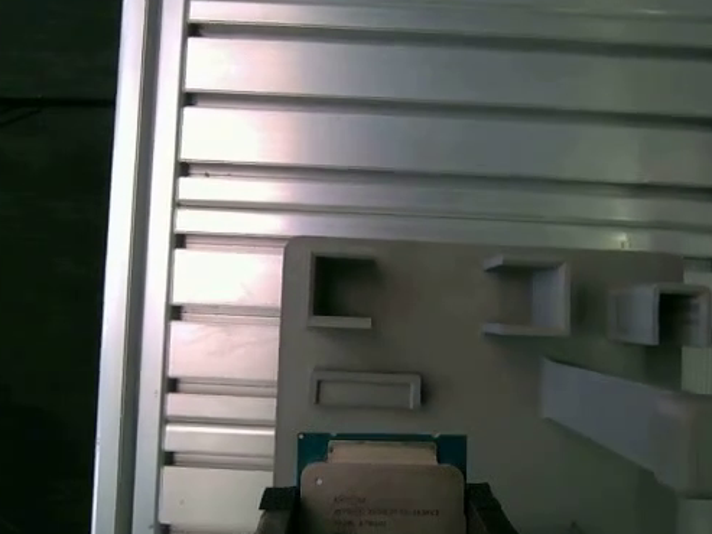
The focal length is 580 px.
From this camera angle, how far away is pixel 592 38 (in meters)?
0.329

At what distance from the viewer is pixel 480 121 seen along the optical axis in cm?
32.4

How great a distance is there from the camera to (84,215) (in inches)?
46.00

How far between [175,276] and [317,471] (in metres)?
0.197

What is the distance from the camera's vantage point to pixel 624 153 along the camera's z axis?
1.064 feet

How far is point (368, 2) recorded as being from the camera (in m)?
0.329

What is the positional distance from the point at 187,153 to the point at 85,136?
3.281ft

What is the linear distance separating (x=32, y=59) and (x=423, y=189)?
119.0cm

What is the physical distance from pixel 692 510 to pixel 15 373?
1.209m

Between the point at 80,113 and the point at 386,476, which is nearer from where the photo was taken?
the point at 386,476

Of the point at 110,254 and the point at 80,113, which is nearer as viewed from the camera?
the point at 110,254

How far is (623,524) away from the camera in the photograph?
0.303 metres

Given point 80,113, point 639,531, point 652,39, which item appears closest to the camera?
point 639,531

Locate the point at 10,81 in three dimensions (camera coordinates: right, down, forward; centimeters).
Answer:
(-72.2, -38.8, 118.6)

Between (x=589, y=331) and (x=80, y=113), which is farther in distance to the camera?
(x=80, y=113)

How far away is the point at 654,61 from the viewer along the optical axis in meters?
0.329

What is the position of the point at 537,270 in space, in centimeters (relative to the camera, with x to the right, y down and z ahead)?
(9.3, 0.2, 29.4)

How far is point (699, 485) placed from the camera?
0.167 meters

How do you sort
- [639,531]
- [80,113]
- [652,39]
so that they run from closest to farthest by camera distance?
1. [639,531]
2. [652,39]
3. [80,113]

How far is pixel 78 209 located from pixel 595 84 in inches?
43.29

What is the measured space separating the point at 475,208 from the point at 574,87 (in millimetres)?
89

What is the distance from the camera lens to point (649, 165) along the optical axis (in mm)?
324

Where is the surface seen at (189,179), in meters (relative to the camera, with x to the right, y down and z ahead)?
(-0.093, -0.049, 0.319)
